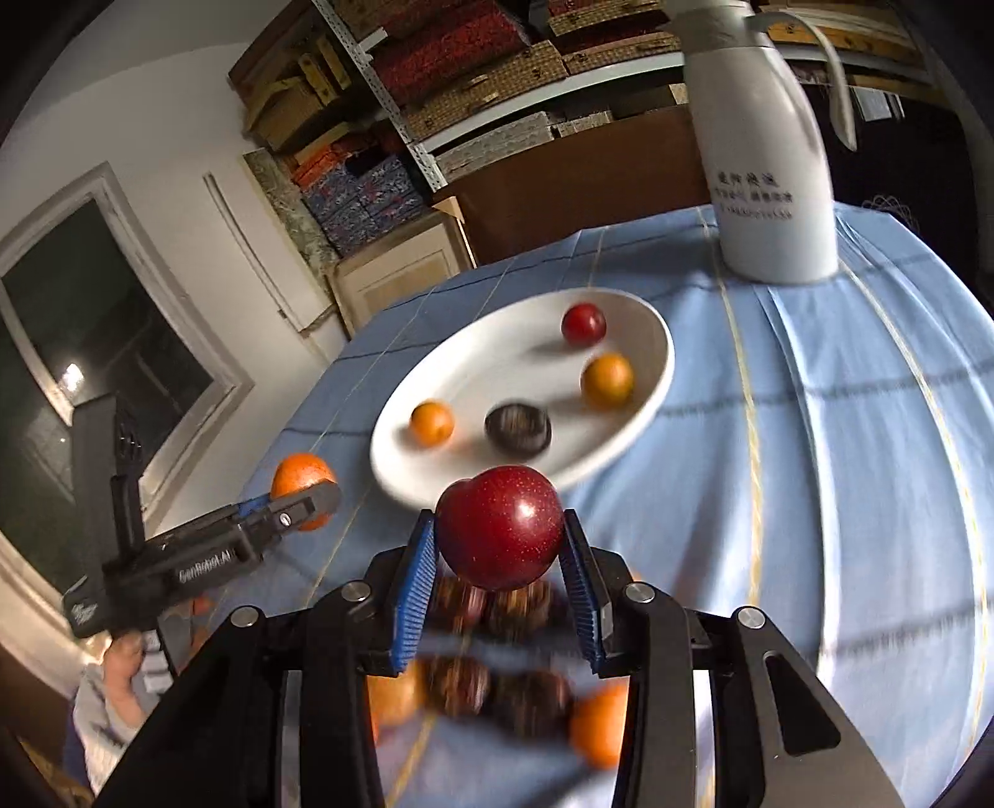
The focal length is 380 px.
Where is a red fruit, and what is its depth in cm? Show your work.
Pixel: (498, 523)
Opposite edges: (435, 530), (561, 525)
Size in pixels = sqrt((561 - 435)^2 + (530 - 525)^2) = 126 px
True size ≈ 3.8 cm
Distance from the camera = focal length * true size / size in pixels = 380 * 3.8 / 126 = 11.5 cm
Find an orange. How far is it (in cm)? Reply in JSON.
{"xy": [302, 470], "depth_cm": 19.2}
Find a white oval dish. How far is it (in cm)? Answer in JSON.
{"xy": [512, 355], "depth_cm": 38.0}
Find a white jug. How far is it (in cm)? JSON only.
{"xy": [771, 231], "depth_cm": 25.2}
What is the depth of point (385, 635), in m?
0.066
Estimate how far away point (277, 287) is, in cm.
125.6
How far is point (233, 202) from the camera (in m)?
1.016
